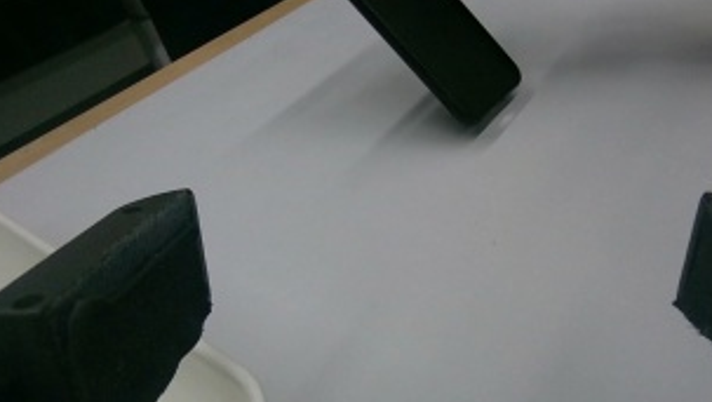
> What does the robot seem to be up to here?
Possibly reaching for the dark object on the table.
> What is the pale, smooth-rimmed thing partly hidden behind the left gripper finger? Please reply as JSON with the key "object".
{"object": "white tray or shallow dish"}
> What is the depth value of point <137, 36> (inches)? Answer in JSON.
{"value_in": 72.9}
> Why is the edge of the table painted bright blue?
It isn't blue; it's tan.
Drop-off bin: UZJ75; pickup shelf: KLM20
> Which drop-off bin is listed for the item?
The drop-off bin is UZJ75.
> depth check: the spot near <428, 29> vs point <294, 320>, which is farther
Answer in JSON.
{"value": "spot near <428, 29>"}
